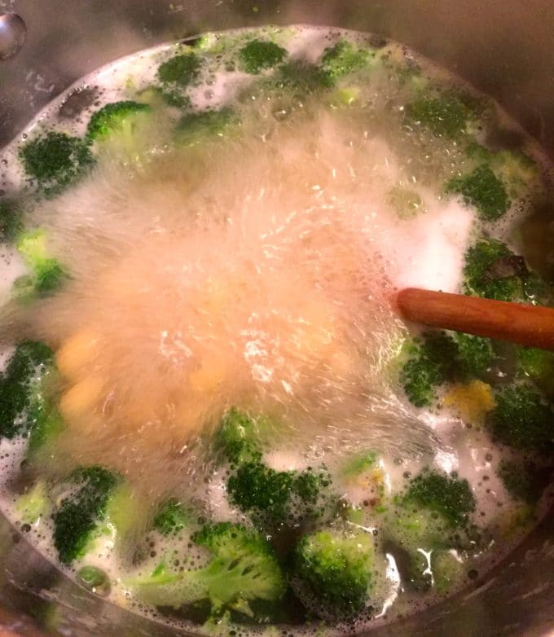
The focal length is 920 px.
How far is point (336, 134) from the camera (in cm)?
46.9
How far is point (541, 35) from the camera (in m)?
0.437
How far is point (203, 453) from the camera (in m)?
0.403
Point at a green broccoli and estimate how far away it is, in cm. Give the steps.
Location: (222, 574)
Edges: (135, 590), (275, 560)
Size in the image = √((275 − 135)² + (590 − 560)²) = 143 px
Actual size ≈ 6.0 cm
Distance from the camera = focal length × actual size ÷ size in the image = 920 × 6.0 ÷ 143 = 38.6 cm
